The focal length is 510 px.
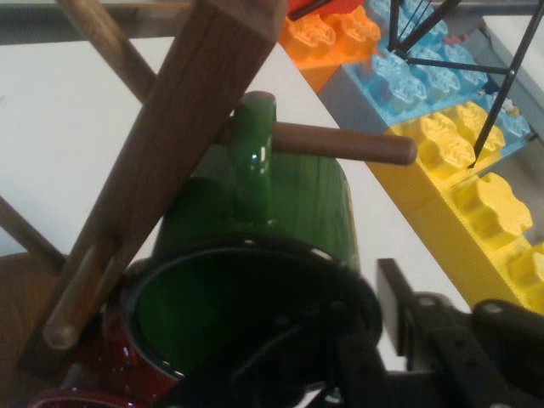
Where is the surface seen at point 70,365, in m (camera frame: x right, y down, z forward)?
(-0.101, 0.081, 0.258)

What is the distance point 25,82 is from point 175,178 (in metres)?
0.356

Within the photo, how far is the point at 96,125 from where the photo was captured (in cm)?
47.4

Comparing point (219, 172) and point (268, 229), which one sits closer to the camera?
point (268, 229)

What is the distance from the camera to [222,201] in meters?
0.163

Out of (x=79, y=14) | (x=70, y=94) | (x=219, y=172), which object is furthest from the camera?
(x=70, y=94)

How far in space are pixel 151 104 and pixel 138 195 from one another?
0.131 feet

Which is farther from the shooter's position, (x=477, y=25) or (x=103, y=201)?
(x=477, y=25)

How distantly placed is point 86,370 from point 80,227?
0.609ft

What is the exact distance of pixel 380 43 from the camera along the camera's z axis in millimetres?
1030

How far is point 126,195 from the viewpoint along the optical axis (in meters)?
0.181

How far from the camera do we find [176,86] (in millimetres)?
146

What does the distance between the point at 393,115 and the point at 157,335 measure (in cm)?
84.3

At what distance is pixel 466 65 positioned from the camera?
3.318 feet

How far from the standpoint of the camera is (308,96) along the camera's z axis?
0.675 metres

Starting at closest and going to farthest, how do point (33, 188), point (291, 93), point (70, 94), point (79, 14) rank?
point (79, 14) < point (33, 188) < point (70, 94) < point (291, 93)

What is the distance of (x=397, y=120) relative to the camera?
951 millimetres

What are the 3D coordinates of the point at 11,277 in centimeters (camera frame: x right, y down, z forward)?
(-17.1, 4.9, 33.9)

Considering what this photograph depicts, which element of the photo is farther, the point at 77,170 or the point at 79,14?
the point at 77,170

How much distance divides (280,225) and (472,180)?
0.853 meters

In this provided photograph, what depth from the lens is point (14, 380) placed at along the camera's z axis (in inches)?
12.22

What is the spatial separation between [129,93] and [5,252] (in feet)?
0.699

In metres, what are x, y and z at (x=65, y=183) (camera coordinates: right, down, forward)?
(-0.170, -0.017, 0.426)
